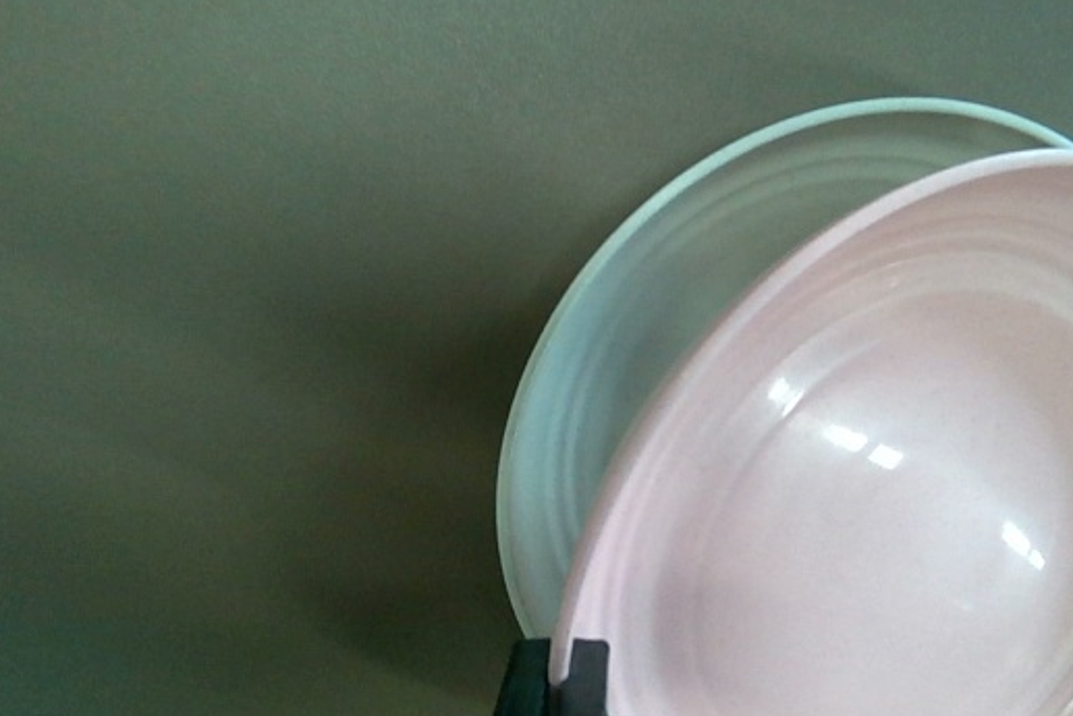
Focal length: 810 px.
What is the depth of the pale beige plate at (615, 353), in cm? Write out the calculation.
True size ≈ 15.5 cm
Edge pixels: (496, 510), (943, 100)
Size in the image = √((943 - 496)² + (510 - 100)²) = 607 px
Distance = focal length · true size / size in the image = 810 · 15.5 / 607 = 20.7 cm
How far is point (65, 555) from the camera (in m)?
0.205
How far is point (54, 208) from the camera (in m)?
0.179
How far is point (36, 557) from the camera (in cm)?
20.3
